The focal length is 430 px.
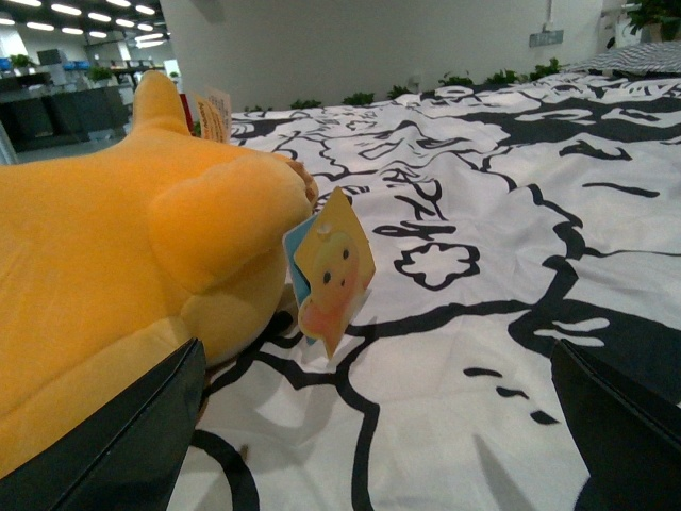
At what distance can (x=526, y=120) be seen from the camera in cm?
77.2

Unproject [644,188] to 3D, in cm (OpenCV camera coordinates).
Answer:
(28.0, -6.5, 38.6)

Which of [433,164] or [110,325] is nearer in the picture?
[110,325]

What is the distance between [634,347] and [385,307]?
130 millimetres

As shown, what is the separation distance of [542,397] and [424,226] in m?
0.215

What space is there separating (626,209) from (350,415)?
1.028 ft

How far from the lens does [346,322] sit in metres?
0.232

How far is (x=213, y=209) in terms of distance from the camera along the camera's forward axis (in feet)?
0.560

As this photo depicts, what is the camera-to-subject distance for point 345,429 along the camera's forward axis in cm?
17.9

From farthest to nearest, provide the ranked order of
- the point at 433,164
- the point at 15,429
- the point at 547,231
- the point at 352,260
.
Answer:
the point at 433,164, the point at 547,231, the point at 352,260, the point at 15,429

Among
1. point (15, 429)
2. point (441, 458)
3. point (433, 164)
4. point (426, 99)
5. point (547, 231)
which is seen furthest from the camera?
point (426, 99)

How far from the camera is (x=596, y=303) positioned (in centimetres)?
24.4

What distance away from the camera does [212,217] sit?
6.71 inches

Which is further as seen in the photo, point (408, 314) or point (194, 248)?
point (408, 314)

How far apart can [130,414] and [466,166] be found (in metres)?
0.518

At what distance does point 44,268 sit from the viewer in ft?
0.464

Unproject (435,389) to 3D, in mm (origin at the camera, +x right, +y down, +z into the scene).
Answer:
(43, 59, 193)

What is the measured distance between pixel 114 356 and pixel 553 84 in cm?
130.2

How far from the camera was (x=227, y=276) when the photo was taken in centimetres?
18.7

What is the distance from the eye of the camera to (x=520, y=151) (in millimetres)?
556

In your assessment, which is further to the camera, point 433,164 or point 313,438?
point 433,164

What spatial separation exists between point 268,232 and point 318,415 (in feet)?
0.277

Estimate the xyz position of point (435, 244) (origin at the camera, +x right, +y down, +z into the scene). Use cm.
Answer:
(7.5, -1.2, 33.7)
